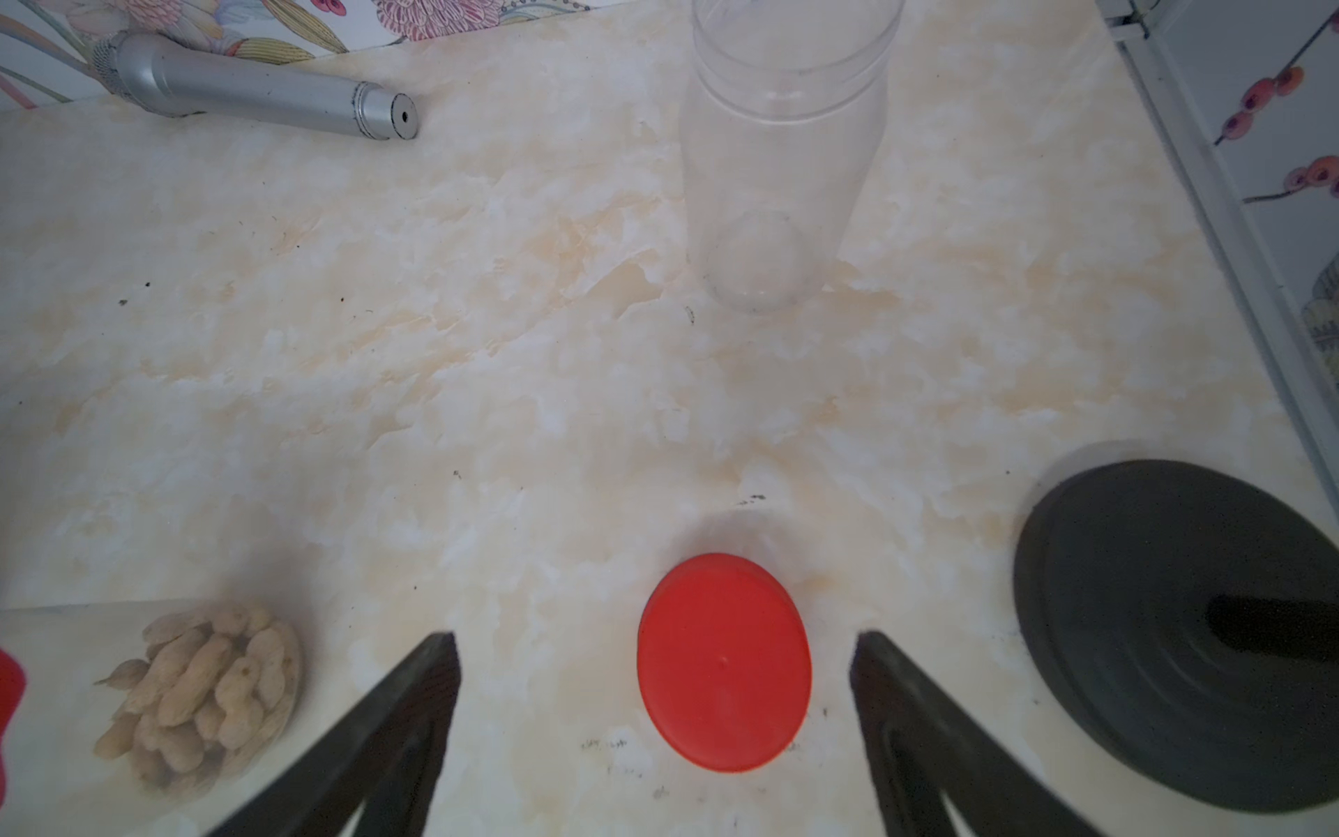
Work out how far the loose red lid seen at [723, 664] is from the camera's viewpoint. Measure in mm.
176 millimeters
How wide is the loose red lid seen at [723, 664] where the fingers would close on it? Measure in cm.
6.5 centimeters
